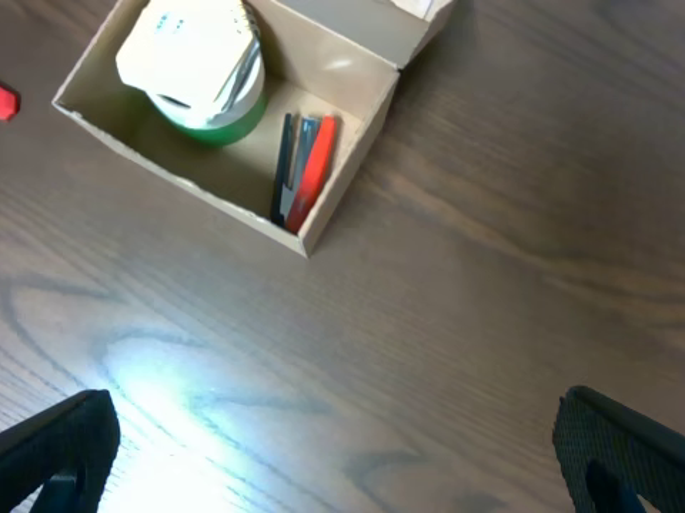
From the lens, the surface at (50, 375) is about 14.7 inches away.
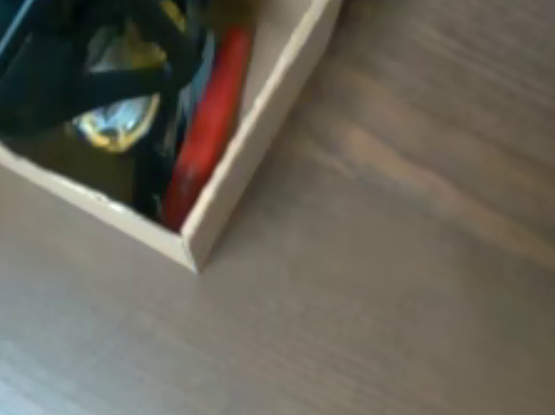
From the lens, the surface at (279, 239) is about 15.6 inches away.
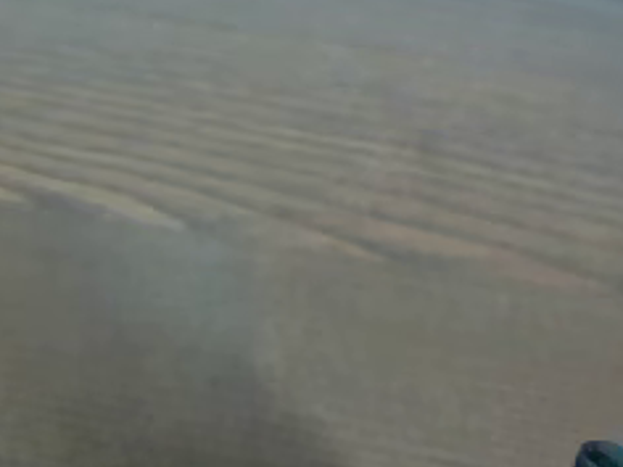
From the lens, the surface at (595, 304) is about 13.2 inches away.
